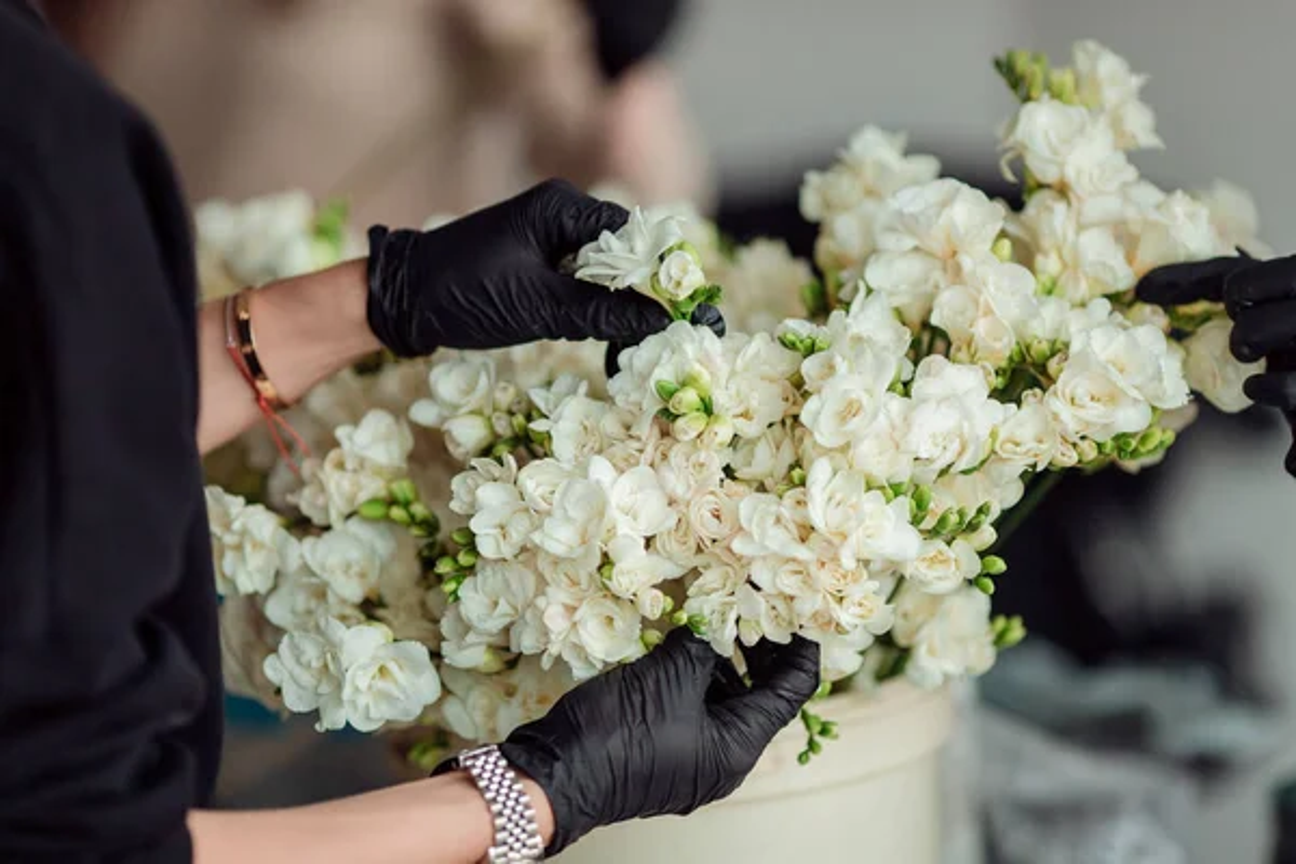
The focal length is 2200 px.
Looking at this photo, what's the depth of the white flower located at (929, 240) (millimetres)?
1040 millimetres
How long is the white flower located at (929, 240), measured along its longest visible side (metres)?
0.067 metres
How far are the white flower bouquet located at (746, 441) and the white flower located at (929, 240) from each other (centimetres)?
13.9 centimetres
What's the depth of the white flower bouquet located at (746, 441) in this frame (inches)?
39.0 inches
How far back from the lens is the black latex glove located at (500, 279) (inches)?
41.7 inches
